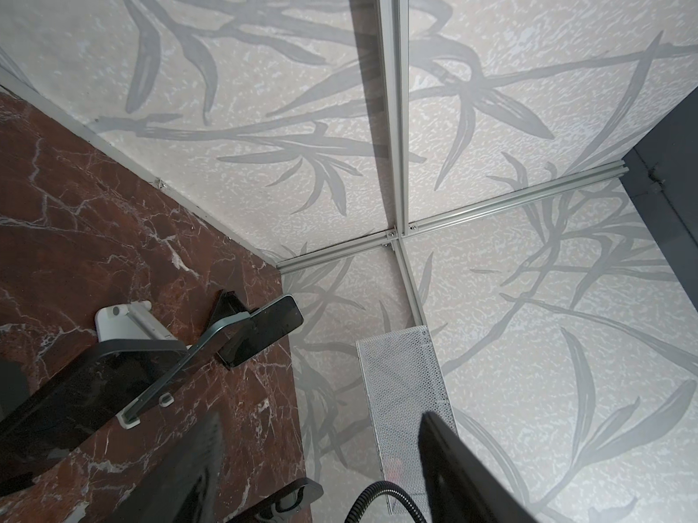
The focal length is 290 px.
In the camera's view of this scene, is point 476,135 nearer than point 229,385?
No

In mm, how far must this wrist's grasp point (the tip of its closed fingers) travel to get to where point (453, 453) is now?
40

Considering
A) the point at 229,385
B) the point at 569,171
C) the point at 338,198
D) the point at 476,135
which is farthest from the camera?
the point at 569,171

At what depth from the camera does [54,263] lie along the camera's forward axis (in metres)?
0.263

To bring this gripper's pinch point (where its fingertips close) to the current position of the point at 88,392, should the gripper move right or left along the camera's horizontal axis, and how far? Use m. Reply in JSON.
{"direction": "left", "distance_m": 0.137}

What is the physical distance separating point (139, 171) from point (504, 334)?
2.812 ft

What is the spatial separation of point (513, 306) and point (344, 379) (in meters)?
0.475

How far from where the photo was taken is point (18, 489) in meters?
0.179

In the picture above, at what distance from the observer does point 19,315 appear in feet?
0.743

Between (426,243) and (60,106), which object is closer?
(60,106)

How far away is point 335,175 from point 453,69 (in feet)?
0.844

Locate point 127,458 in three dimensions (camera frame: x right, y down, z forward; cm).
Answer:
(-23.8, 19.7, 29.2)

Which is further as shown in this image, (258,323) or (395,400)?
(395,400)

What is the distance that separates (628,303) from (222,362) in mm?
918

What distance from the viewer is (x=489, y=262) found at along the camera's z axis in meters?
0.838

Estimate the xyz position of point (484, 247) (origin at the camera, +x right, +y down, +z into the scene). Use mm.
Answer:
(366, -37, 851)

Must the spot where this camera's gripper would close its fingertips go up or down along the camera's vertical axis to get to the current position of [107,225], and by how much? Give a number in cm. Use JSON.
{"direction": "up", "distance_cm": 9.2}

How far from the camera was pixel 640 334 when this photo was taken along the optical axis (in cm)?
74.1

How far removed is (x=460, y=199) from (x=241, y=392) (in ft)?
2.257

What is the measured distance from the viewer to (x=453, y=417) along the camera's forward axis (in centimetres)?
69.0

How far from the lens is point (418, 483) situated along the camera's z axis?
635mm

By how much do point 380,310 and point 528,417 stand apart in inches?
16.12

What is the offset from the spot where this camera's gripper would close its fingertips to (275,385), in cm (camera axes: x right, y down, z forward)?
(-16.3, 21.8, 57.4)

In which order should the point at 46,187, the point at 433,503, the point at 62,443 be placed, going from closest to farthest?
the point at 433,503, the point at 62,443, the point at 46,187

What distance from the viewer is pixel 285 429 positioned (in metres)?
0.664

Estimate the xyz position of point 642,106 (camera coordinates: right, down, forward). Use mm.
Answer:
(573, -286, 638)

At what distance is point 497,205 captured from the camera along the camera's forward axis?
0.853 metres
